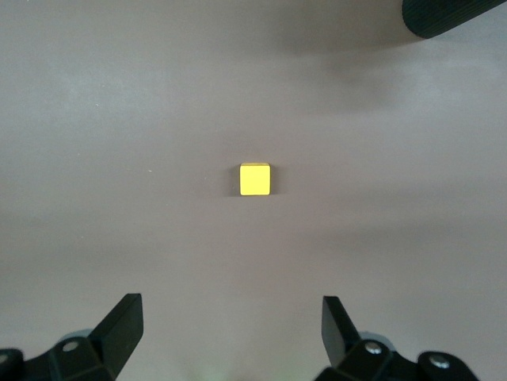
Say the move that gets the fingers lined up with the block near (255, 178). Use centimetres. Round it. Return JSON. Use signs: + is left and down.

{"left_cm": -1, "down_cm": -4}

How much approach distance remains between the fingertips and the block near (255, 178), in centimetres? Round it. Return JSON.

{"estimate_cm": 36}

